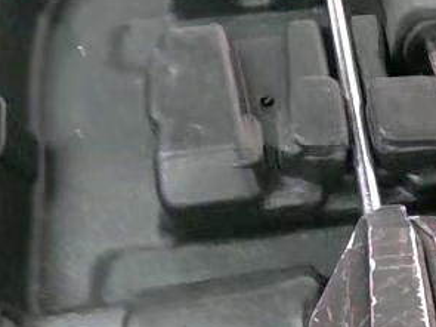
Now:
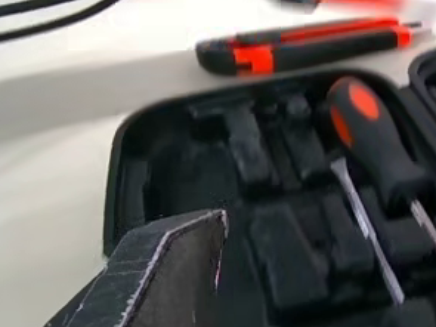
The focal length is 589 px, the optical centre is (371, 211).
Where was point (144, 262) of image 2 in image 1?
on the gripper
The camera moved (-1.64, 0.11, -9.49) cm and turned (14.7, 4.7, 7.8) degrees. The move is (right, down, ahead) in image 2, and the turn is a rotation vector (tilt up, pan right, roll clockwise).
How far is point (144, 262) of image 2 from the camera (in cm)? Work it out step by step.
Same point in image 1: it moves with the camera, so can't triangulate
Depth ~ 7.1 cm
